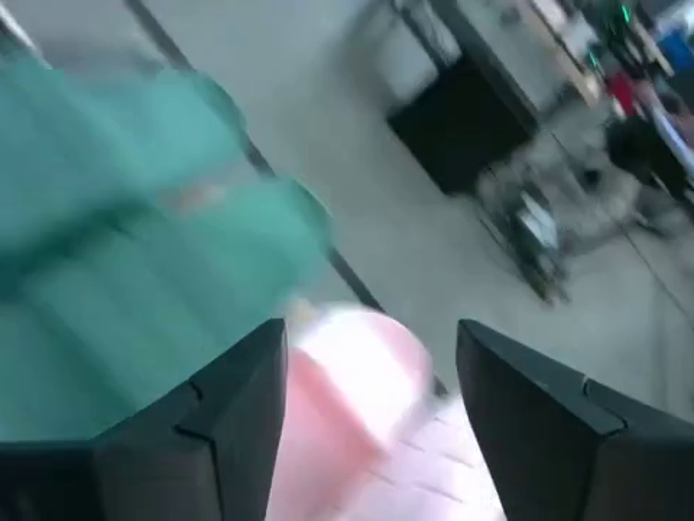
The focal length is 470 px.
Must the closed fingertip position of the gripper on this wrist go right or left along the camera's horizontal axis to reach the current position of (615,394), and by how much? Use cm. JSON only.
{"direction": "right", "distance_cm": 3.2}

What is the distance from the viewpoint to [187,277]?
9.16 inches

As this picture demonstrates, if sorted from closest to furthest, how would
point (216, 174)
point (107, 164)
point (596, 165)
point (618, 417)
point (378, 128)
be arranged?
1. point (618, 417)
2. point (107, 164)
3. point (216, 174)
4. point (378, 128)
5. point (596, 165)

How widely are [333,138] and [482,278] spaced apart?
109.5 cm

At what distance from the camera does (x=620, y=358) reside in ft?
10.426

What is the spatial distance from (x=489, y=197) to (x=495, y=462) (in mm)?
3084

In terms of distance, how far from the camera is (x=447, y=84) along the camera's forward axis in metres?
2.329

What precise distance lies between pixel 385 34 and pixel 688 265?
333.1 centimetres

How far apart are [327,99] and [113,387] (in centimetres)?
231.7

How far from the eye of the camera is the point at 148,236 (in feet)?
0.748

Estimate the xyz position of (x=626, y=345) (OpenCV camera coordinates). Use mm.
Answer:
(1961, 592, 3322)

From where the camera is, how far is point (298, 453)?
0.265 metres

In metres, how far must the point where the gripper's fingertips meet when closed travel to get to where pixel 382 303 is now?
1.892

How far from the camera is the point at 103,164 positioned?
228 millimetres

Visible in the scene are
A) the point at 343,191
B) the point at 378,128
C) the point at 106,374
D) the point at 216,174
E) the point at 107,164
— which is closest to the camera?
the point at 106,374

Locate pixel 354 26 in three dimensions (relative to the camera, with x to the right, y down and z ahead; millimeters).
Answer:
(48, -1435, 2876)

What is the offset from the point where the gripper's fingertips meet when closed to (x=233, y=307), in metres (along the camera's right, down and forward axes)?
(-0.068, 0.007, 0.136)

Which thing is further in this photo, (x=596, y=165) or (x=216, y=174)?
(x=596, y=165)

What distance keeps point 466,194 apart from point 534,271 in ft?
2.076

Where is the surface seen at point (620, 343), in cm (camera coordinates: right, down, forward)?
(189.0, 57.3, 327.0)

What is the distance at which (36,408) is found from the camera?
7.66 inches

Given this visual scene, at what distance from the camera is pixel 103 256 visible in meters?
0.213

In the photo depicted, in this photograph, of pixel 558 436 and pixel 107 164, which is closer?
pixel 558 436

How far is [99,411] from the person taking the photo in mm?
205

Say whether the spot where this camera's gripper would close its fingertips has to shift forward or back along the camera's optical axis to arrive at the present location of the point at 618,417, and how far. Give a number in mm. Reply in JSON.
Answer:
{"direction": "back", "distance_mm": 45}

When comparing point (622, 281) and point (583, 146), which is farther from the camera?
point (622, 281)

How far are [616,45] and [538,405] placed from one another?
3046 mm
